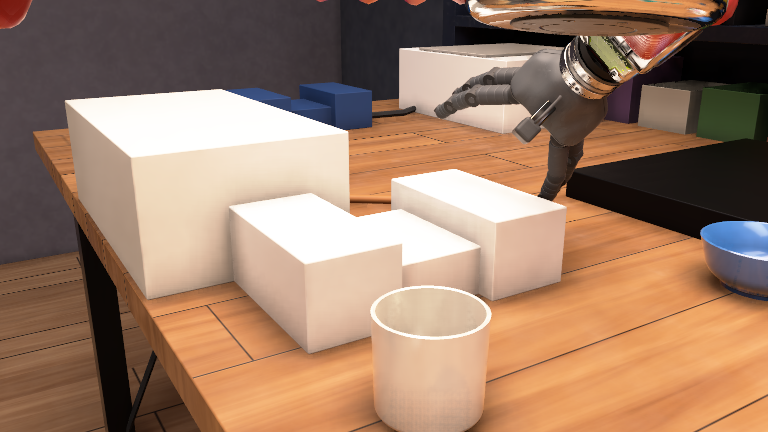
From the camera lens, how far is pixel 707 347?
0.558m

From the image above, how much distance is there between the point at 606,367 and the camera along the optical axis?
20.79 inches

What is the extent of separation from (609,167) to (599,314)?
1.358ft

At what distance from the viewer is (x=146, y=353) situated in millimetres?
2072

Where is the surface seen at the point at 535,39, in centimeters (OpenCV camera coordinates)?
(44.9, -52.3, 202.0)

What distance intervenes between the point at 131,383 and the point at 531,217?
5.248 ft

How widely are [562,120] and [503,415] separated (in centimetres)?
29.7

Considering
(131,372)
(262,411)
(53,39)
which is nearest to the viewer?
(262,411)

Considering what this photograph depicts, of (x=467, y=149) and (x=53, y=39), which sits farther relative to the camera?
(x=53, y=39)

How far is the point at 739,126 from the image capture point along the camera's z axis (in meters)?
1.310

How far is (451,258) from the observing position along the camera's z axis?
0.625 meters

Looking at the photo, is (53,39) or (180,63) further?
(180,63)

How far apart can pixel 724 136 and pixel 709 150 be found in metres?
0.303

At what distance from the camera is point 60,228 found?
283.9cm

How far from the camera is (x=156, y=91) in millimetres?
2897

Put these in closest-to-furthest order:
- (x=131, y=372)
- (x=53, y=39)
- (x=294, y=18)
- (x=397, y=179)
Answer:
(x=397, y=179), (x=131, y=372), (x=53, y=39), (x=294, y=18)

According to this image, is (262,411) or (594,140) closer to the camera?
(262,411)

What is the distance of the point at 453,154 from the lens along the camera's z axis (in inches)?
48.72

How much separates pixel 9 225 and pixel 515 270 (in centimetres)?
264.9

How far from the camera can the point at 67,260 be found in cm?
280.2

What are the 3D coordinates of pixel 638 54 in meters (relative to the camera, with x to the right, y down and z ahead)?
(0.191, -0.121, 0.512)

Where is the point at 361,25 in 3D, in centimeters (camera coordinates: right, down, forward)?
(-10.2, -86.6, 309.7)

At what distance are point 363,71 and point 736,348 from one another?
2733mm
